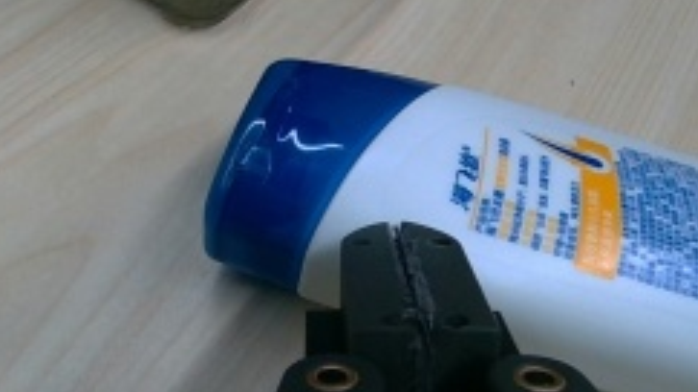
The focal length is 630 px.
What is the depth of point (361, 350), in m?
0.076
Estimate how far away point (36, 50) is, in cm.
15.8
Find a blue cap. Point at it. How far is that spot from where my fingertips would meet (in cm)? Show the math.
Where the fingertips would meet: pixel (397, 269), depth: about 11.2 cm
Blue cap: pixel (321, 108), depth: about 10.4 cm
Forward = object depth - fingertip depth = 10.4 - 11.2 = -0.8 cm
Right of the fingertips: about -1.3 cm
Down from the fingertips: about -2.7 cm
Straight-line distance = sqrt(forward^2 + right^2 + down^2) = sqrt((-0.8)^2 + (-1.3)^2 + (-2.7)^2) = 3.1 cm
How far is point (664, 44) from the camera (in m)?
0.198
